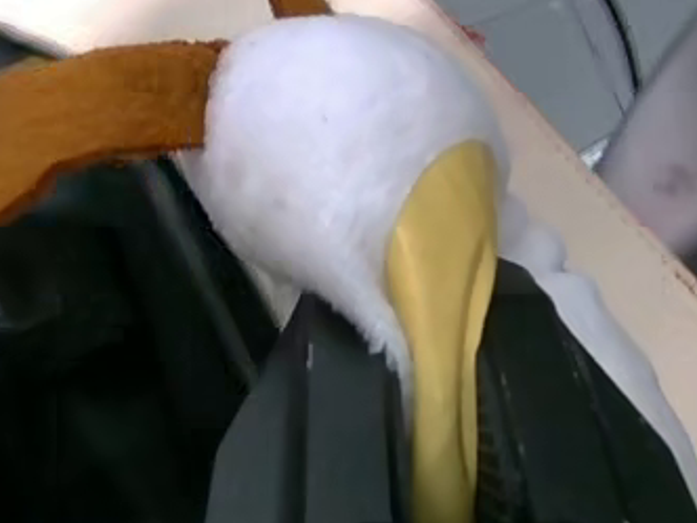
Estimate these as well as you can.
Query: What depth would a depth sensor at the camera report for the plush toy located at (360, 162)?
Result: 2.9 in
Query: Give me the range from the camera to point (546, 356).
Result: 2.7 in
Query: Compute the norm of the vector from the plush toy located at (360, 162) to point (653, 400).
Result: 1.6 in
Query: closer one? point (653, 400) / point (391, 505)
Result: Point (391, 505)
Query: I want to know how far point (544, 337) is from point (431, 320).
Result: 0.4 in
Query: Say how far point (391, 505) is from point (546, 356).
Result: 0.7 in
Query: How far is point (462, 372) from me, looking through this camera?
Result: 2.7 in
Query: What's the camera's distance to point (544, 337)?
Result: 2.8 in
